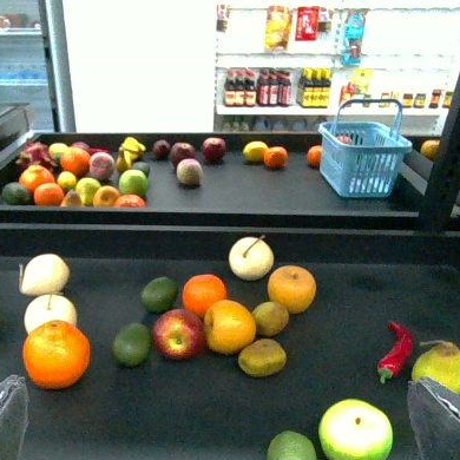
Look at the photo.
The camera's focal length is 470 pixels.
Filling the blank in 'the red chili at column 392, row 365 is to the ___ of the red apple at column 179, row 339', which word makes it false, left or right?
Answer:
left
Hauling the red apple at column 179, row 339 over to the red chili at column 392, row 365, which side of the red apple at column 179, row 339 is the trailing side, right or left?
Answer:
left
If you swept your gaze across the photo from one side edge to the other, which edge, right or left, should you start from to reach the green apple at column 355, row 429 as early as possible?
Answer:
right
